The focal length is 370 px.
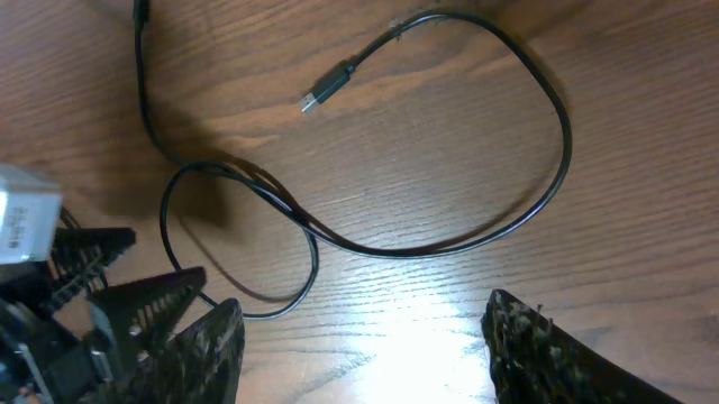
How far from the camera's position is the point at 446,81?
235 mm

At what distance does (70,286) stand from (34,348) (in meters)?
0.099

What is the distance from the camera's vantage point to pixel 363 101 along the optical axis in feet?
0.822

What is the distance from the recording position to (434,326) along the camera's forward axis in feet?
0.874

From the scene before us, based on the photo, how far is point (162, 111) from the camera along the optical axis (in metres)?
0.291

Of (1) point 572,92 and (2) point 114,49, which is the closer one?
(1) point 572,92

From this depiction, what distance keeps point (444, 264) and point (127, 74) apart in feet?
0.953

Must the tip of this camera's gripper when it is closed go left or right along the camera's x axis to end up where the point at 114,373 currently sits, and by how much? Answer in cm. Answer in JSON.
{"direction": "left", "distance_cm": 12.6}

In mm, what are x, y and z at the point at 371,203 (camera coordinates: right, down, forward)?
(11, 2, 262)

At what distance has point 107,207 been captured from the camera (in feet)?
1.058

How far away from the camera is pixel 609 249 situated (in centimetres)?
22.9

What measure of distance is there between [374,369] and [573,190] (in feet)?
0.636

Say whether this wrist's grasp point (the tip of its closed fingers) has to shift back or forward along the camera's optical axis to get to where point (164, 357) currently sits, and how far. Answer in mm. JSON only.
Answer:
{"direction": "back", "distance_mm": 30}

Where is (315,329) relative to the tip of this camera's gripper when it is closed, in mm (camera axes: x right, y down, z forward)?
(-33, 68, 197)

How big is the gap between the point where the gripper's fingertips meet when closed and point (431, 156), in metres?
0.172

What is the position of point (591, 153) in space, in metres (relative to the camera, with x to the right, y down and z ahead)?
(0.144, -0.029, 0.222)

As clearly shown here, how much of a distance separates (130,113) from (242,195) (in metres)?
0.119

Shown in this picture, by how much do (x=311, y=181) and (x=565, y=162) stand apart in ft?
0.556

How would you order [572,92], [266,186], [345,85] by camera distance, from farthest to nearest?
[266,186] → [345,85] → [572,92]

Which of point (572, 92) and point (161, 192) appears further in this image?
point (161, 192)

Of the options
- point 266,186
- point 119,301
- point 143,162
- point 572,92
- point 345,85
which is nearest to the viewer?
point 119,301

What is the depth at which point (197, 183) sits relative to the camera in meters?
0.295

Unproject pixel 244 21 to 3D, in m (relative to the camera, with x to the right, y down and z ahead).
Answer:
(-0.081, -0.129, 0.261)

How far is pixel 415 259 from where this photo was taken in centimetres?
26.1

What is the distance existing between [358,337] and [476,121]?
18.1 centimetres

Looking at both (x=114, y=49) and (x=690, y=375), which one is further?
(x=114, y=49)

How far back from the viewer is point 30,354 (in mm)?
173
